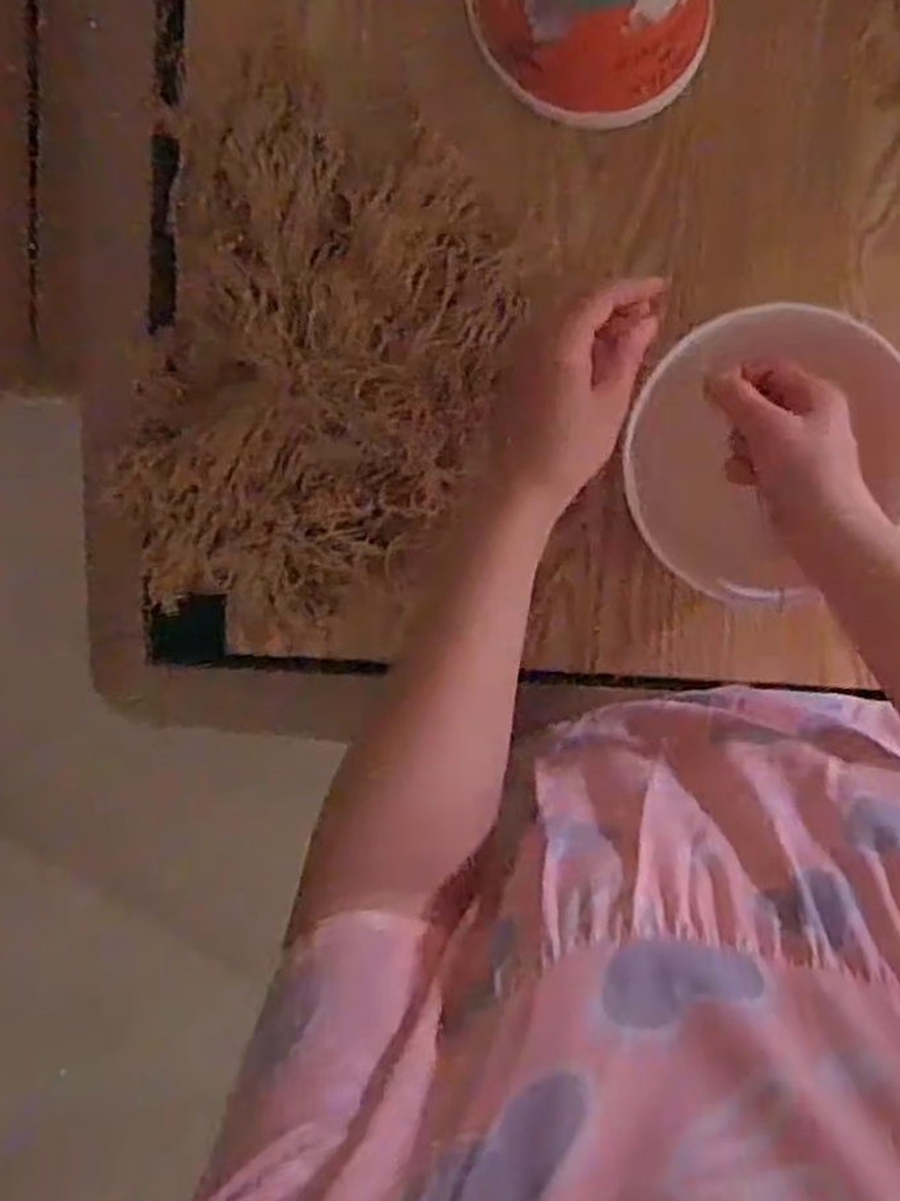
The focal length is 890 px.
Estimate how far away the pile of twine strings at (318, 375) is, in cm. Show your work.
Edge pixels: (380, 96), (288, 624)
Real size ~ 35.4 cm
Size in pixels = sqrt((380 - 288)**2 + (624 - 96)**2) = 536 px
Distance from the camera = focal length * real size / size in pixels = 890 * 35.4 / 536 = 58.8 cm
